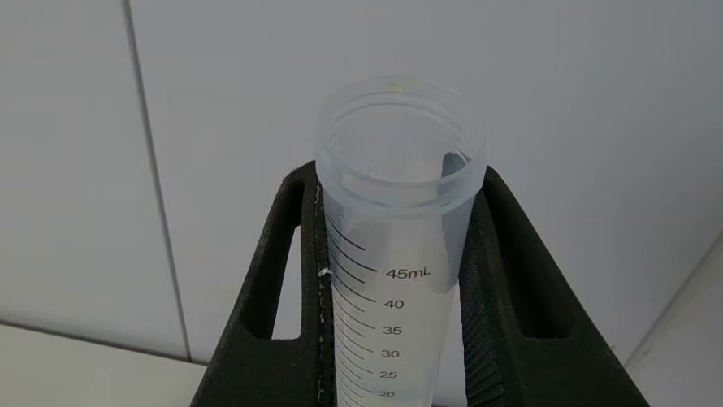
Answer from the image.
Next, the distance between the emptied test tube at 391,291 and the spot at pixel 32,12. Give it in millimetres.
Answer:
approx 301 mm
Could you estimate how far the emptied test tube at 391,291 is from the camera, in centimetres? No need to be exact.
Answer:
It's roughly 16 cm from the lens.
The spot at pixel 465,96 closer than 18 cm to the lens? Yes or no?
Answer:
No.
